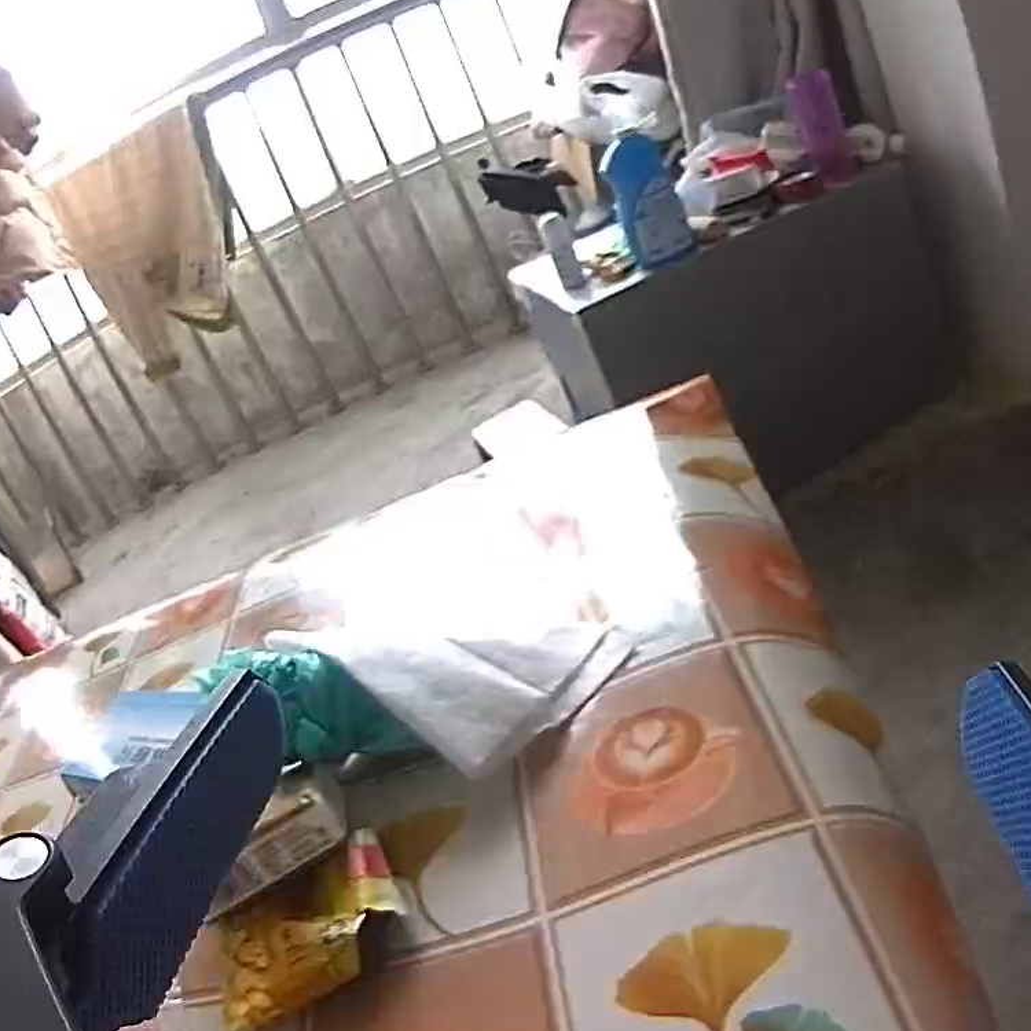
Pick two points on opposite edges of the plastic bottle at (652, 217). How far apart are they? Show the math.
True size ≈ 17.9 cm
Edges: (623, 136), (669, 262)
Size in pixels = sqrt((669 - 623)^2 + (262 - 136)^2) = 134 px
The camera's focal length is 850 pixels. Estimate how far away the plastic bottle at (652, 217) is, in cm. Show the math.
Distance = focal length * true size / size in pixels = 850 * 17.9 / 134 = 113.5 cm
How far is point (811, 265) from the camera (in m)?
1.16
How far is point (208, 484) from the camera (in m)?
2.35
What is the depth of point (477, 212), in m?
2.35
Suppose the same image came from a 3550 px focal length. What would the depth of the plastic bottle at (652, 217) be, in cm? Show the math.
Distance = focal length * true size / size in pixels = 3550 * 17.9 / 134 = 474.2 cm
